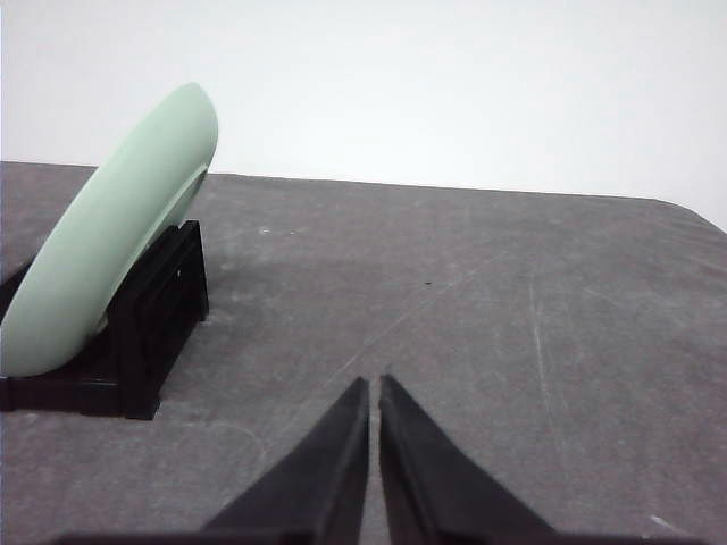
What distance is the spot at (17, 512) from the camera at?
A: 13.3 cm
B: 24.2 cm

B

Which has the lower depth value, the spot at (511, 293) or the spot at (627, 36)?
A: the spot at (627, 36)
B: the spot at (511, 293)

B

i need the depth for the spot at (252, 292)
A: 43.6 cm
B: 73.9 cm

A

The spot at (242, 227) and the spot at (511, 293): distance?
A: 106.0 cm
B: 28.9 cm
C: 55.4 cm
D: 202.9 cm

B

